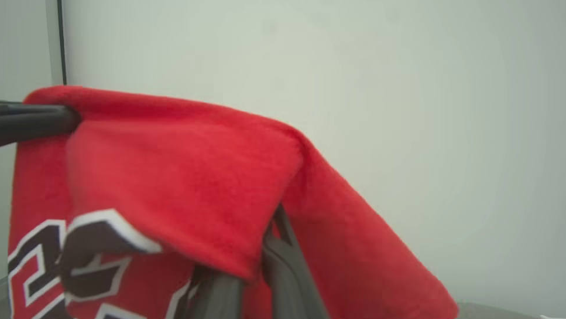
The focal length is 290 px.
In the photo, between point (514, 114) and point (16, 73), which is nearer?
point (514, 114)

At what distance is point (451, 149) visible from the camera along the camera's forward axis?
0.464m

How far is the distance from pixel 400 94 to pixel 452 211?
0.690ft

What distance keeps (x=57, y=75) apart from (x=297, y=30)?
23.20 inches

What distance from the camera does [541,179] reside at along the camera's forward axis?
0.425 metres

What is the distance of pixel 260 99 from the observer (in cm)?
56.9

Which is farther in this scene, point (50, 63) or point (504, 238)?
point (50, 63)

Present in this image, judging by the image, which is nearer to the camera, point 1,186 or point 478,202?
point 478,202

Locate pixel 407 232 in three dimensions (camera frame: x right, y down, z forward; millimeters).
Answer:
(223, 129, 512)

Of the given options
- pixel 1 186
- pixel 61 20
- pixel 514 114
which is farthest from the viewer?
pixel 61 20

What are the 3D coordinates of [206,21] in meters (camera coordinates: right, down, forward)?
(-0.146, -0.261, 0.572)

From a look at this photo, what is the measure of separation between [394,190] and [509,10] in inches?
11.39

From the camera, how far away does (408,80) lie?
1.536ft

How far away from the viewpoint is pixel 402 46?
46.2 centimetres

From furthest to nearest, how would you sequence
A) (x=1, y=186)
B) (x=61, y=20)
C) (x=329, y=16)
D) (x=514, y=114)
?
(x=61, y=20) > (x=1, y=186) > (x=329, y=16) > (x=514, y=114)

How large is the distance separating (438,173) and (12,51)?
865 millimetres

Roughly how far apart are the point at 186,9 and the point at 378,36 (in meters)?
0.367

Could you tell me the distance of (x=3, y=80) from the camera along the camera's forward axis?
1.903ft

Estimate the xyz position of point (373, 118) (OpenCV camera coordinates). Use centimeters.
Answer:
(15.2, -6.8, 49.9)

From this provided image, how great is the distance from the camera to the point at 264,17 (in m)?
0.530

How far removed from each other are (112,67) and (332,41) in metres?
0.527

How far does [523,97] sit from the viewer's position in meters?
0.416

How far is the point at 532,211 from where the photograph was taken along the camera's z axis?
0.435 m
